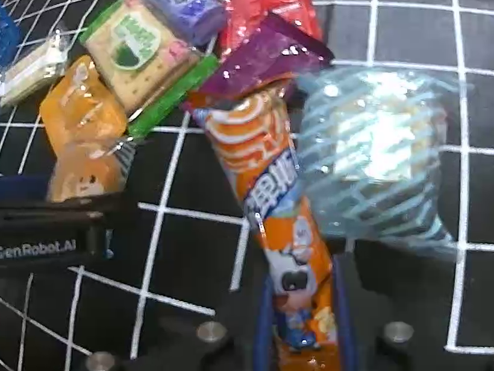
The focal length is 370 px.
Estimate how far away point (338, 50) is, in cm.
20.3
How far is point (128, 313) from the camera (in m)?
0.172
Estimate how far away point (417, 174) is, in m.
0.134
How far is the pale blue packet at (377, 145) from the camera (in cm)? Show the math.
Real span ≈ 7.3 cm
Endpoints: (377, 66), (377, 240)
Span in the image = 240 - 66 = 174 px
Distance from the camera = focal length × real span / span in the image = 370 × 7.3 / 174 = 15.5 cm
